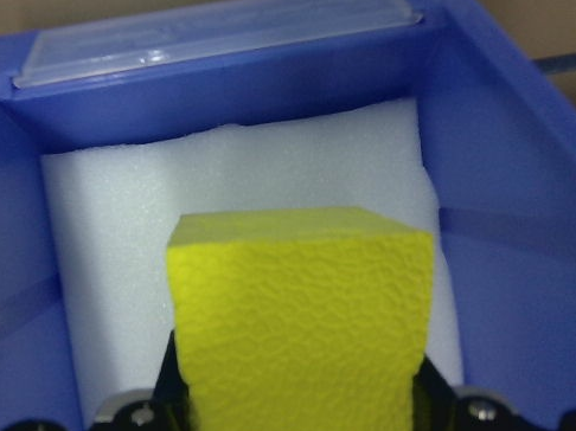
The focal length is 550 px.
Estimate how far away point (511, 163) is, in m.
0.182
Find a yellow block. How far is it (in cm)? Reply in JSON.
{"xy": [302, 306], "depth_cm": 12.4}
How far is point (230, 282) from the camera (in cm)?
12.3
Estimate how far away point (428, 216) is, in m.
0.246
